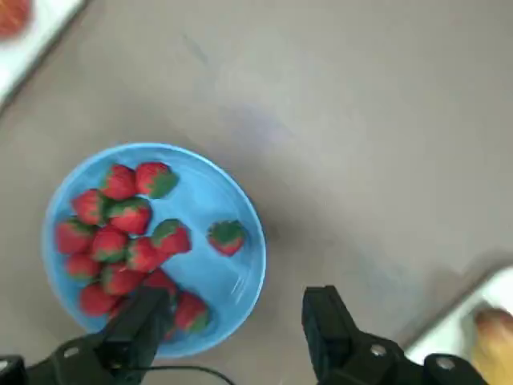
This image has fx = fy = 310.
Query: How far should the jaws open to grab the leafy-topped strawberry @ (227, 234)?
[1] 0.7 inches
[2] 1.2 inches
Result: 2
